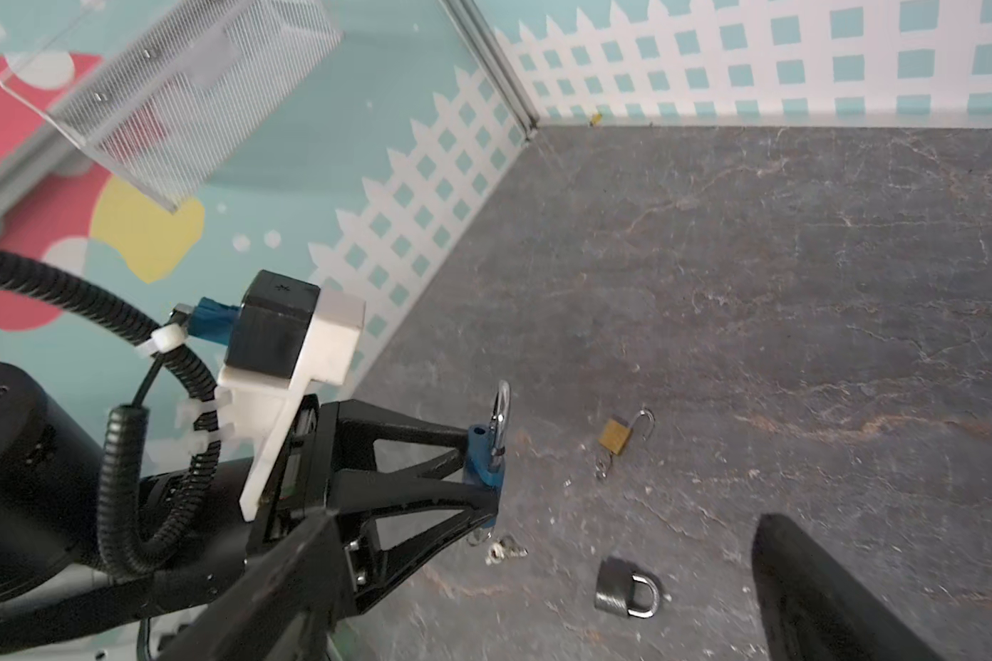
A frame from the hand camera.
Q: fingertips to the brass padlock at (618,431) under 70 centimeters? Answer yes or no.
A: Yes
Q: The gripper should point straight at the dark padlock at (618,576). How far must it move in each in-plane direction (cm)?
A: 5.9 right, 28.3 down
Q: Along the approach axis only, how far from the fingertips to the dark padlock at (618,576) (cm)? Leave out the unit.
A: 17.9
